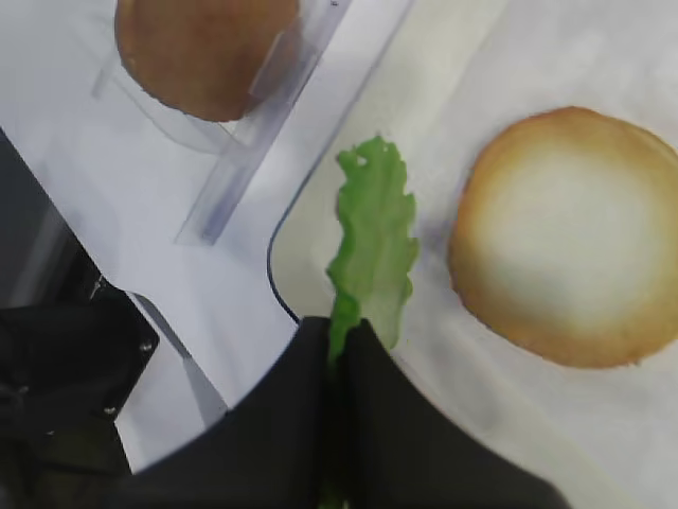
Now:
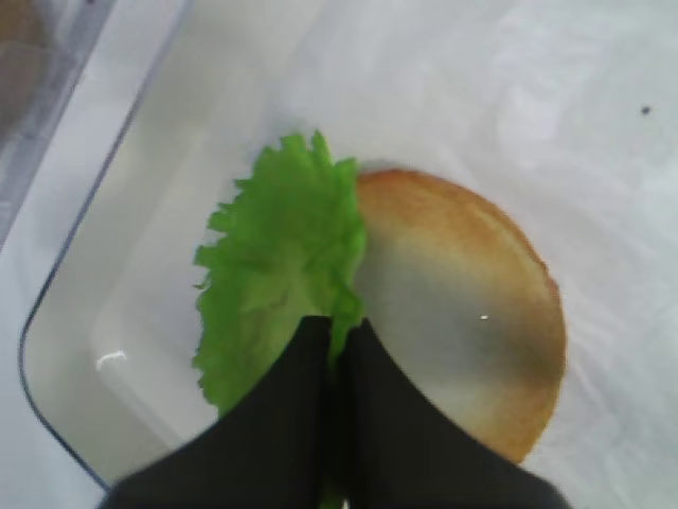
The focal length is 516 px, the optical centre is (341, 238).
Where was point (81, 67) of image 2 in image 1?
[319, 54]
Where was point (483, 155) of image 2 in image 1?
[644, 98]
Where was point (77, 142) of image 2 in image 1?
[310, 109]
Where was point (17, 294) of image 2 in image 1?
[250, 223]
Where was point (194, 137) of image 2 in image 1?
[404, 97]
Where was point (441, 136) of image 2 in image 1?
[609, 85]
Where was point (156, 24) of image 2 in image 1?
[380, 20]
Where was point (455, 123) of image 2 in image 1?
[621, 75]
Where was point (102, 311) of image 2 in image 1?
[317, 231]
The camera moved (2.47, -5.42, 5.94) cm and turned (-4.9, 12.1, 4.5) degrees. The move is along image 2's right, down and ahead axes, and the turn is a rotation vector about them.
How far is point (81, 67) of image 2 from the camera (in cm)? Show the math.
Match in image 1: (319, 54)
Lens distortion: small
Without the rotation = (319, 54) rotated by (4.9, -12.1, -4.5) degrees = (187, 2)
Shift in x = 187 - 81 = 106 px
Pixels from centre = 187 - 341 = -154 px
Depth = (focal length · move right - pixels from centre · move ahead) / shift = (516 · 2.47 - (-154) · 5.94) / 106 = (1274.52 - (-914.76)) / 106 = 2189.28 / 106 = 20.7 cm
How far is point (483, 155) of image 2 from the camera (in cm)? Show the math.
Match in image 1: (644, 98)
Lens distortion: small
Without the rotation = (644, 98) rotated by (4.9, -12.1, -4.5) degrees = (506, 47)
Shift in y = 47 - 155 = -108 px
Pixels from centre = 47 - 238 = -191 px
Depth = (focal length · move down - pixels from centre · move ahead) / shift = (516 · (-5.42) - (-191) · 5.94) / (-108) = (-2796.72 - (-1134.54)) / (-108) = -1662.18 / (-108) = 15.4 cm
